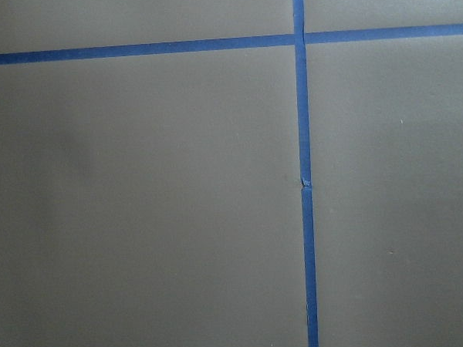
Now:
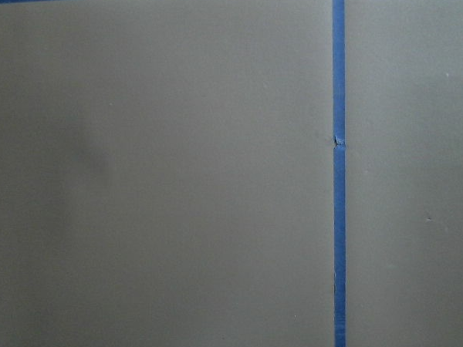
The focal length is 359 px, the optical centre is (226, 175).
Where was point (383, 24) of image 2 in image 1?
[341, 78]
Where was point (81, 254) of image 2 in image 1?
[71, 291]
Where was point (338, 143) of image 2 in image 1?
[305, 185]
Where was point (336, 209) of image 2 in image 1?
[306, 245]
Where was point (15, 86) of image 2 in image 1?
[10, 138]
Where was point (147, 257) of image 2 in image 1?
[132, 293]
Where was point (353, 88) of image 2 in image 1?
[316, 135]
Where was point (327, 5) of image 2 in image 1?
[291, 61]
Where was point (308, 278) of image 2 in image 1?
[282, 310]
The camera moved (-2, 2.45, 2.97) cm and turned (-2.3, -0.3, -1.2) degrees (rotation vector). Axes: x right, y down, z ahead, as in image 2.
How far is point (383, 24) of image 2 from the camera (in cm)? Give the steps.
Match in image 1: (341, 78)
Lens distortion: small
Without the rotation = (341, 78) rotated by (2.3, 0.3, 1.2) degrees = (347, 65)
Disparity in y = 65 − 24 = 41 px
Pixels from centre = 65 − 175 = -110 px
Depth = (focal length × move down − pixels from centre × move ahead) ÷ disparity = (359 × 2.45 − (-110) × 2.97) ÷ 41 = (879.55 − (-326.7)) ÷ 41 = 1206.25 ÷ 41 = 29.4 cm
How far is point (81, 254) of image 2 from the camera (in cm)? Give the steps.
Match in image 1: (71, 291)
Lens distortion: small
Without the rotation = (71, 291) rotated by (2.3, 0.3, 1.2) degrees = (73, 272)
Disparity in y = 272 − 254 = 18 px
Pixels from centre = 272 − 175 = 97 px
Depth = (focal length × move down − pixels from centre × move ahead) ÷ disparity = (359 × 2.45 − 97 × 2.97) ÷ 18 = (879.55 − 288.09) ÷ 18 = 591.46 ÷ 18 = 32.9 cm
